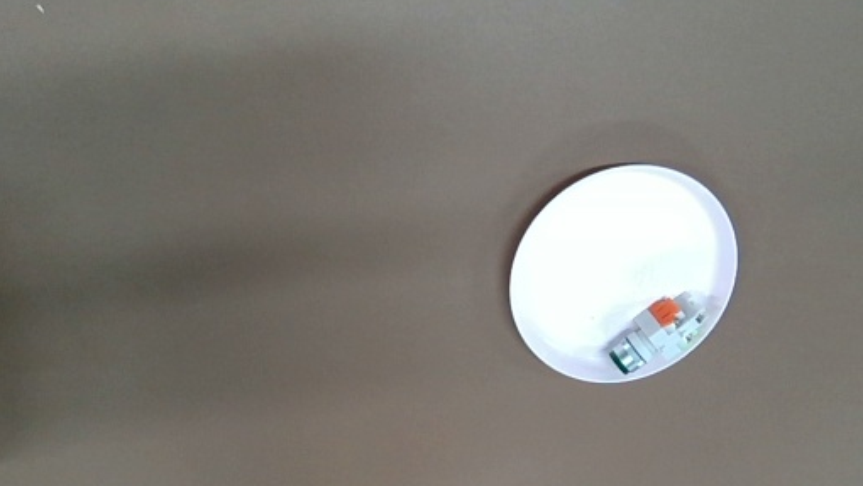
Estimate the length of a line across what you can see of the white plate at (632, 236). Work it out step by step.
True size ~ 18.4 cm
Opposite edges: (540, 356), (706, 190)
Apparent size = sqrt((706 - 540)**2 + (356 - 190)**2) = 235 px
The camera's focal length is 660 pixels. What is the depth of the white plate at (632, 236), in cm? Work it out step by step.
Distance from the camera = focal length * true size / apparent size = 660 * 18.4 / 235 = 51.7 cm
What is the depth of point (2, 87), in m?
0.432
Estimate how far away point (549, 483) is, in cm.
62.7
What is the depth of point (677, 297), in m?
0.545
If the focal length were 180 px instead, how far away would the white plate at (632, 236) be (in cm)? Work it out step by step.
Distance from the camera = focal length * true size / apparent size = 180 * 18.4 / 235 = 14.1 cm
